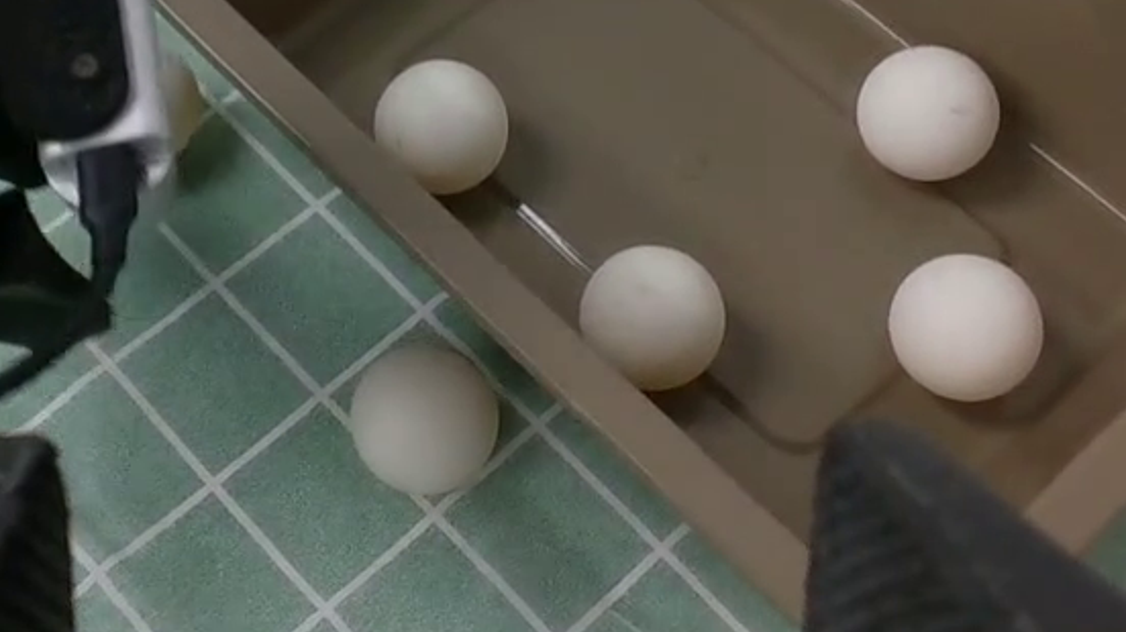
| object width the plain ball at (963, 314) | 0.040 m |
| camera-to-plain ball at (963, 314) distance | 0.499 m |
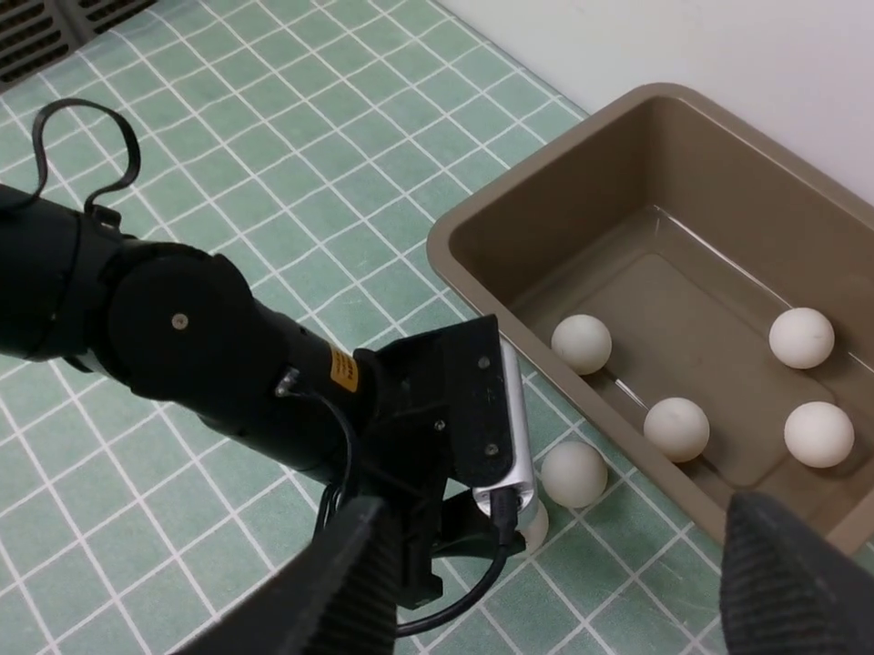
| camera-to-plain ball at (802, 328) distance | 0.534 m |
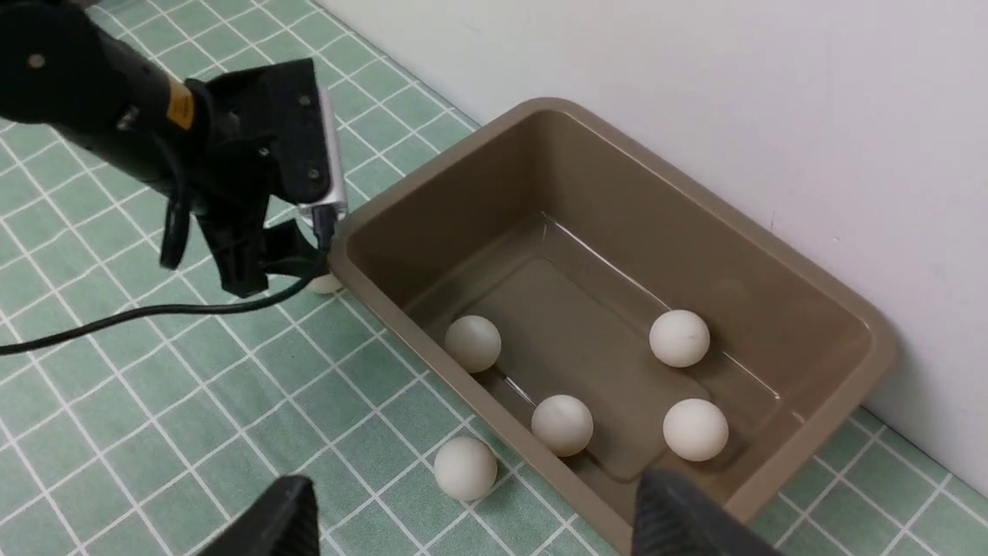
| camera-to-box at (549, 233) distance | 0.627 m |
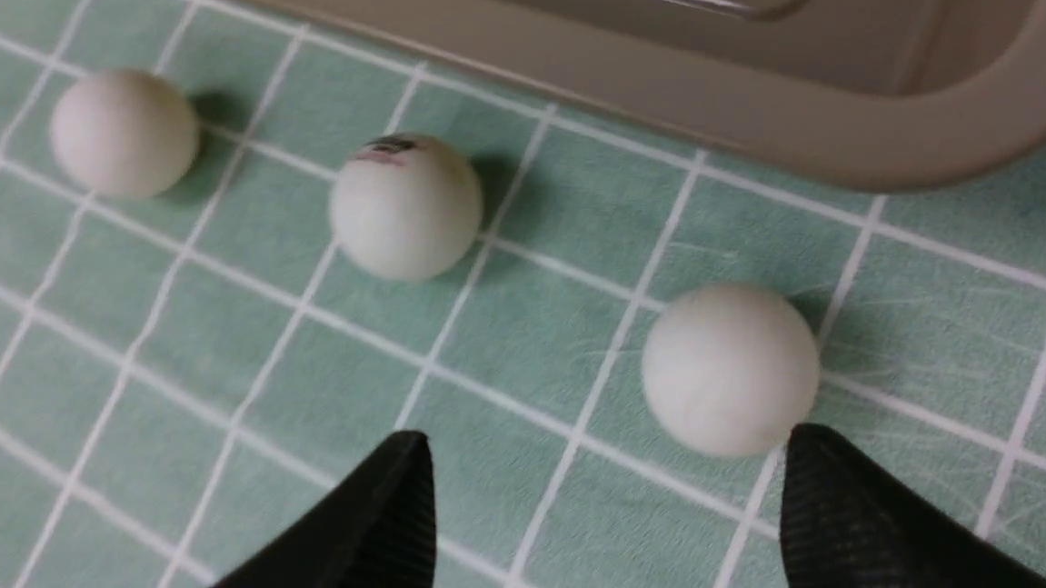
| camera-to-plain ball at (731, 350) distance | 0.177 m |
